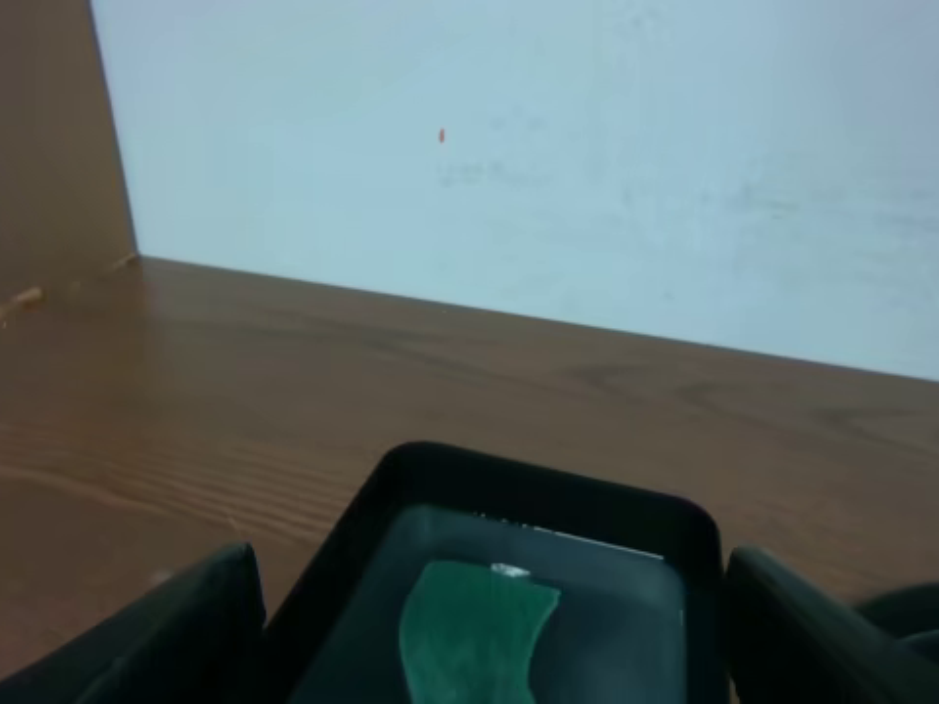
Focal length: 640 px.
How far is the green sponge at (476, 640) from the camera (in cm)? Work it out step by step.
Actual size ≈ 5.9 cm
Endpoints: (401, 623), (531, 654)
Size in the image = √((531 − 401)² + (654 − 623)²) = 134 px
Distance from the camera = focal length × actual size ÷ size in the image = 640 × 5.9 ÷ 134 = 28.2 cm
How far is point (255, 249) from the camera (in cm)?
68.1
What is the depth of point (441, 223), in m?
0.62
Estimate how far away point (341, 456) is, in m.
0.43
